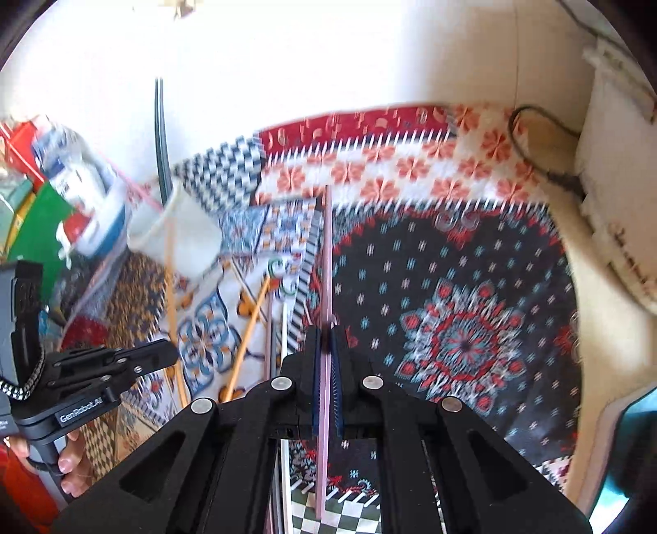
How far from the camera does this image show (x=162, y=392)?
8.93 inches

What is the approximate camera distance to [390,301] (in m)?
0.197

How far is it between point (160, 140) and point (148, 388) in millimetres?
290

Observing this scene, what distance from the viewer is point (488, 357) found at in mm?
150

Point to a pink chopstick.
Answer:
(327, 255)

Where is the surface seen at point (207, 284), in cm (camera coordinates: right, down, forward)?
(-13.1, 1.5, 27.2)

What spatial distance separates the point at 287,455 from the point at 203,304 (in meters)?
0.181

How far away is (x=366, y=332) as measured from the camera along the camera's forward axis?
193mm

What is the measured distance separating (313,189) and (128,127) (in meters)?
0.364

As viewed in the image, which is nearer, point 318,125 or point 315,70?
point 315,70

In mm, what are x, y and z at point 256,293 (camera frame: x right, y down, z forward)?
(-64, 22, 243)

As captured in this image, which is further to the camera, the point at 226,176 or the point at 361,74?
the point at 226,176

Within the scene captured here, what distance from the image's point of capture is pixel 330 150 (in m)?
0.297

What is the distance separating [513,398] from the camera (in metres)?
0.128

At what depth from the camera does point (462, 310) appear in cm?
17.3

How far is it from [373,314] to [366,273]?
37 mm

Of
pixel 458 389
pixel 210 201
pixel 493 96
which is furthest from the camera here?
pixel 210 201

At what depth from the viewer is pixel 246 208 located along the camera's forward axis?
30.7 cm
